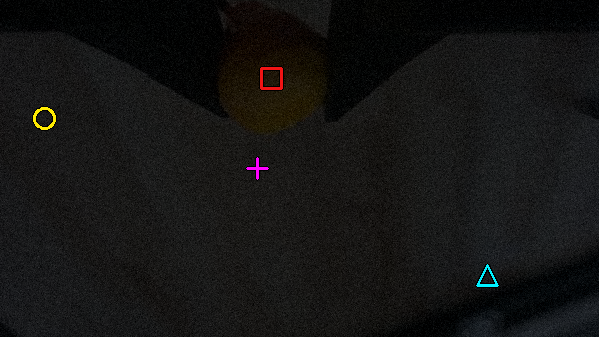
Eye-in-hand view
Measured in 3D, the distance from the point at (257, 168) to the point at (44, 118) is 13.0 cm.
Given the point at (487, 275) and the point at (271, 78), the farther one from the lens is the point at (487, 275).
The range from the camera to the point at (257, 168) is 25.4 cm.
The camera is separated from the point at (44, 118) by 20.3 cm.
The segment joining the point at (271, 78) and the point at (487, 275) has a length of 42.1 cm.
